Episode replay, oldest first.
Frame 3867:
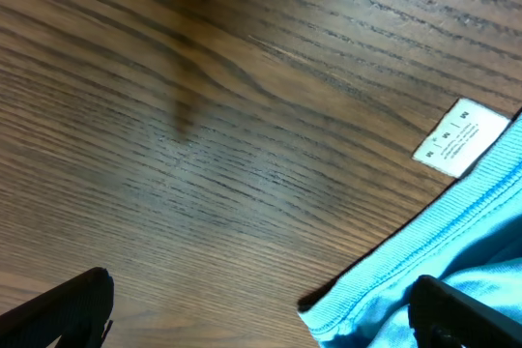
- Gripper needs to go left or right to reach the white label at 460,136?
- Right
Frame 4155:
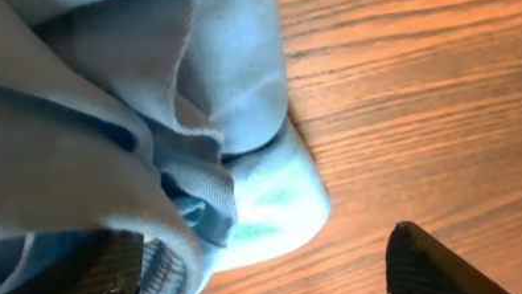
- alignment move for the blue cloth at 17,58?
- Left by 43 millimetres; up by 44 millimetres
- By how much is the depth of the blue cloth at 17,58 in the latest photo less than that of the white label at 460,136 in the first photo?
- 40 millimetres
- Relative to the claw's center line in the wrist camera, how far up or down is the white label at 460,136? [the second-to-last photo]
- Up by 34 millimetres
